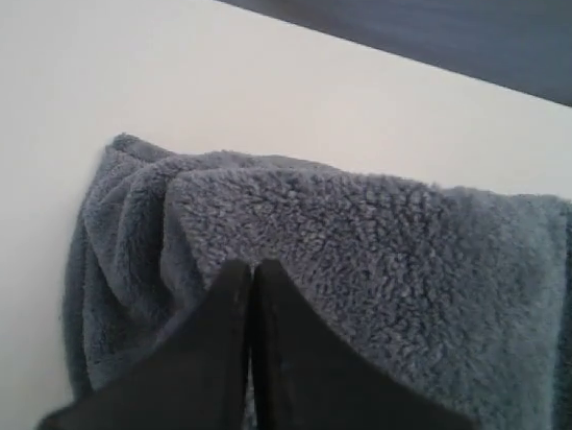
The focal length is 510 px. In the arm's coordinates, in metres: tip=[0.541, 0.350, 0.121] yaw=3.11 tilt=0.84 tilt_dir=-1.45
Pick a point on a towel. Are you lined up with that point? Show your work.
Towel: at (359, 233)
Where the gripper would land, going straight down: (289, 384)
Gap right in the picture ≈ 0.028 m
Gap up in the picture ≈ 0.029 m
Picture right, in the arm's axes = (cos(yaw), sin(yaw)) = (cos(3.11), sin(3.11)) = (-1.000, 0.032)
Picture up, in the arm's axes = (-sin(yaw), cos(yaw)) = (-0.032, -1.000)
Move = gap right × picture right + gap up × picture up = 0.028 × (-1.000, 0.032) + 0.029 × (-0.032, -1.000) = (-0.029, -0.028) m
Target = tip + move = (0.541, 0.350) + (-0.029, -0.028) = (0.512, 0.322) m
Length of the move = √((-0.029)² + (-0.028)²) = 0.040 m
Lined up (within 0.02 m)? 0.040 ≥ 0.02, so no
